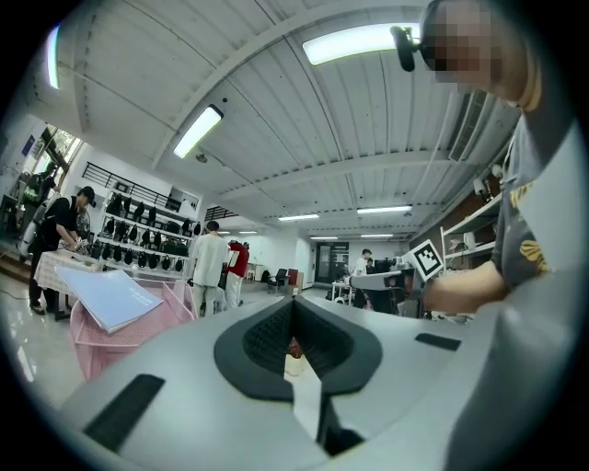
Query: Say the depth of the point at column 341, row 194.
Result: Roughly 3.07 m
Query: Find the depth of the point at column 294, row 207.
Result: Roughly 4.06 m
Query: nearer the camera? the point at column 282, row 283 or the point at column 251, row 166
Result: The point at column 251, row 166
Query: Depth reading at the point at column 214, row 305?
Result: Roughly 1.83 m
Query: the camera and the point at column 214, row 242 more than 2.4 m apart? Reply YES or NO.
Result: NO
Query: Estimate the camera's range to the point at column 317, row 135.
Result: Roughly 1.64 m
